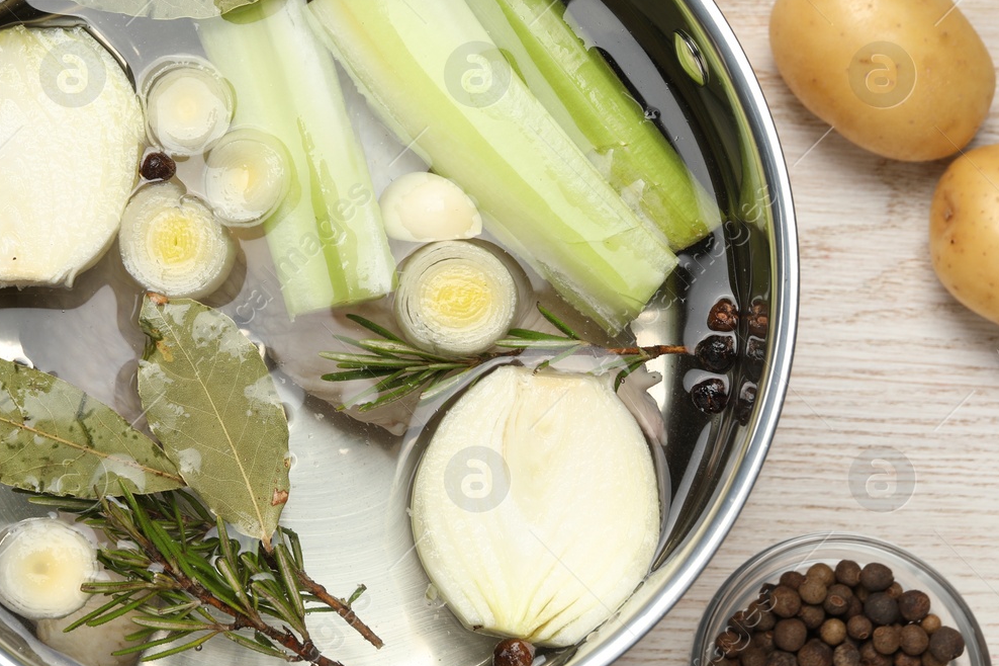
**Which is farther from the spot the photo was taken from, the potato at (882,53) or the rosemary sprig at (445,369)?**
The potato.

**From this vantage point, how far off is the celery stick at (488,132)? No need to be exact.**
Around 343 mm.

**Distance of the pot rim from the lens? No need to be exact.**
Around 314 mm.

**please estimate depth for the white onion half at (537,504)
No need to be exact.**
Around 338 mm.

